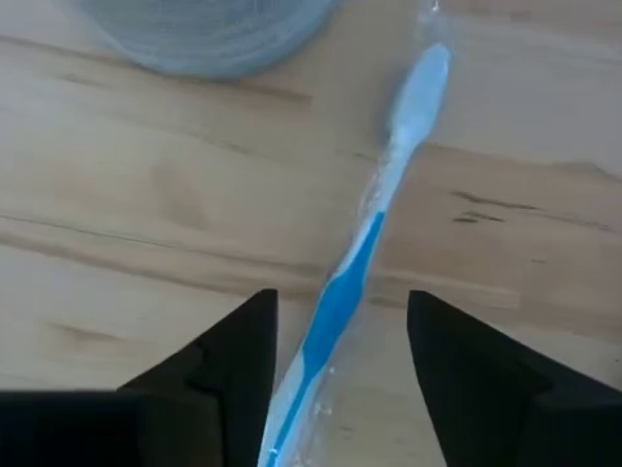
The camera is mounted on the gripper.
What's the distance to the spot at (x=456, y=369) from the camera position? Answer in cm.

7.7

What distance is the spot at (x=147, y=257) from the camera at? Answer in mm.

145

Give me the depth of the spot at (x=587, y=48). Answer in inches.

5.5

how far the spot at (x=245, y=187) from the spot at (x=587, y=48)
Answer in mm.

123

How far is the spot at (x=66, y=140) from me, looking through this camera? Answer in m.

0.144

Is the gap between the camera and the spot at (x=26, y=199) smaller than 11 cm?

No

